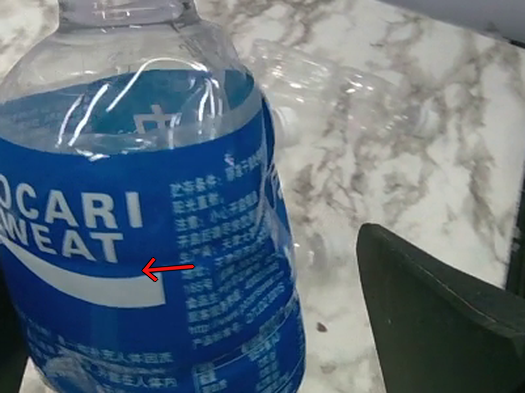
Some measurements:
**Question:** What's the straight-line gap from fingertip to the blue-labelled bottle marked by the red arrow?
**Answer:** About 65mm.

